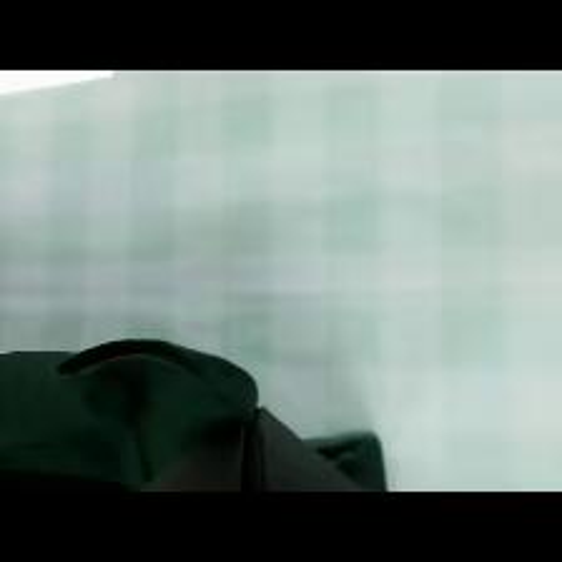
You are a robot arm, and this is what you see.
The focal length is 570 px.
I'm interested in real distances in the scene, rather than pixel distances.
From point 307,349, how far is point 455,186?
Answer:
6.1 inches
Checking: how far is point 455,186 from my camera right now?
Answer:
15.8 inches
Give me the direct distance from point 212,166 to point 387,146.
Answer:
5.4 inches
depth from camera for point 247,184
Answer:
17.7 inches
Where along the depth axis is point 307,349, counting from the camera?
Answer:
16.4 inches
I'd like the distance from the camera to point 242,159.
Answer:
17.8 inches
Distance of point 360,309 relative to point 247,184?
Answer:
5.2 inches
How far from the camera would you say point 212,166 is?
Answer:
18.1 inches
